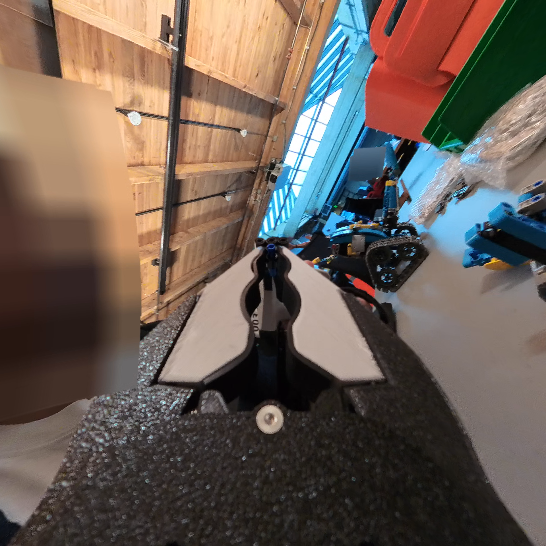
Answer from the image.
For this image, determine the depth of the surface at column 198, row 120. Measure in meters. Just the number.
3.342

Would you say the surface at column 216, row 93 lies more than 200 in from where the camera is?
No

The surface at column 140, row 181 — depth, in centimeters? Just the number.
279.1

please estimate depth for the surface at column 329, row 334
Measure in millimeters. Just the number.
77

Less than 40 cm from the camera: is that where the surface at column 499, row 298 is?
Yes

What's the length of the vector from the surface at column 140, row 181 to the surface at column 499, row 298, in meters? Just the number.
3.364

